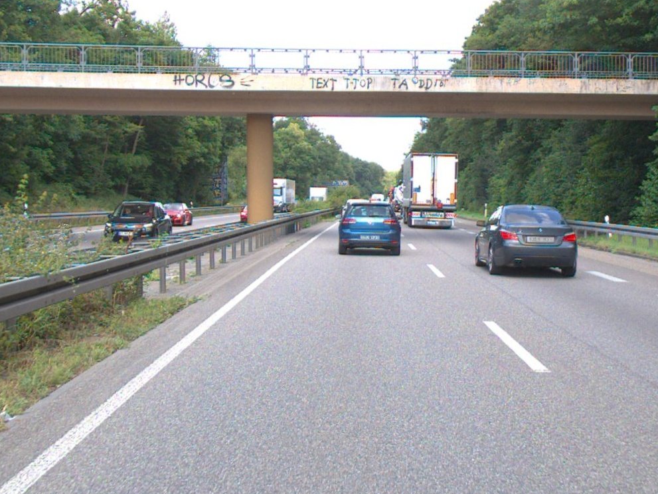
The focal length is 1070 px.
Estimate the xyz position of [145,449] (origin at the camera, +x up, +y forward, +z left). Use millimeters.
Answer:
(-1155, 6569, 1102)

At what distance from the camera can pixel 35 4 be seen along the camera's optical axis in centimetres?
5792

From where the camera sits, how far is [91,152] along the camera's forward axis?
256 feet

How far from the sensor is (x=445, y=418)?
7689 mm

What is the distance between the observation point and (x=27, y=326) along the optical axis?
10.4 meters

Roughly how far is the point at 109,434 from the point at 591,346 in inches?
244

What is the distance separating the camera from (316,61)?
135ft

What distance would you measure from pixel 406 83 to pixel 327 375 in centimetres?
3263

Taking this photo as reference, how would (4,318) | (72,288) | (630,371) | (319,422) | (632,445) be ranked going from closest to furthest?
(632,445) → (319,422) → (4,318) → (630,371) → (72,288)

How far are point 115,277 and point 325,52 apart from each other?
29.1 metres

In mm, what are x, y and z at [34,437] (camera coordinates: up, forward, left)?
(-1127, 6827, 1838)

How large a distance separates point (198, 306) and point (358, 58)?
27288 mm

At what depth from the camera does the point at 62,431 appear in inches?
273

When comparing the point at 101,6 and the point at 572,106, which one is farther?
the point at 101,6

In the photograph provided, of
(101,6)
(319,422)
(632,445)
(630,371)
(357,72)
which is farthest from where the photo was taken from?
(101,6)

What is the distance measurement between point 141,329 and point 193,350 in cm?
154

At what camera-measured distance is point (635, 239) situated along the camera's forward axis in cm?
3397

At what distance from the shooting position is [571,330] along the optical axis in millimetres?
12976

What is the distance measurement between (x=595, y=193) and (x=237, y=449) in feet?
154

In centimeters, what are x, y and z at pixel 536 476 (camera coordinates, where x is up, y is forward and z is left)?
(-124, 610, -118)

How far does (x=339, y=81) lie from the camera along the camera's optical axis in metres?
41.0

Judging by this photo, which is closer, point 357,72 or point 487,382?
point 487,382

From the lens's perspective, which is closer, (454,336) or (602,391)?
(602,391)
